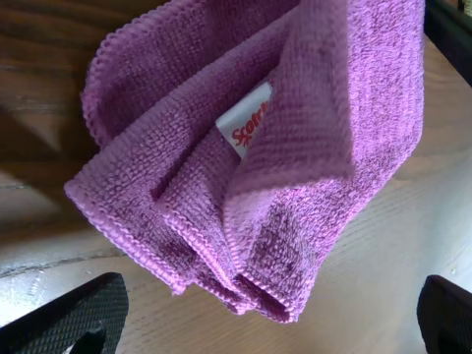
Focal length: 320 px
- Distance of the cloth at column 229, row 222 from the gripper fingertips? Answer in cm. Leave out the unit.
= 2.4
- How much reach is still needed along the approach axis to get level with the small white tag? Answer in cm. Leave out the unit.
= 2.9
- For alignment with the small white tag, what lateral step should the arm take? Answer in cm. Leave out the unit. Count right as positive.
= -0.9
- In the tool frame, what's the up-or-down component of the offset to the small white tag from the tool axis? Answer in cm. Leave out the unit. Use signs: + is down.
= -4.2
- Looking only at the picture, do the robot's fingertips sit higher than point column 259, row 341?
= yes
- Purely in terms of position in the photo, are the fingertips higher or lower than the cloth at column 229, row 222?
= lower
